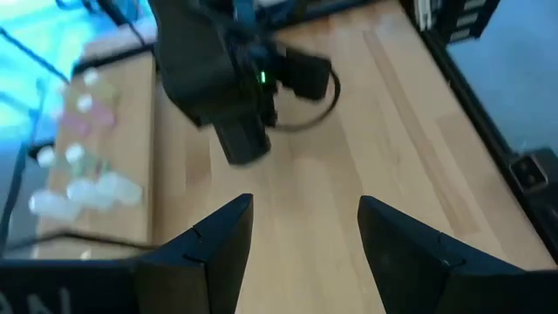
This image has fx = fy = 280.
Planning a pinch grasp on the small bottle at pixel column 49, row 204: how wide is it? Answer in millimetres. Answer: 33
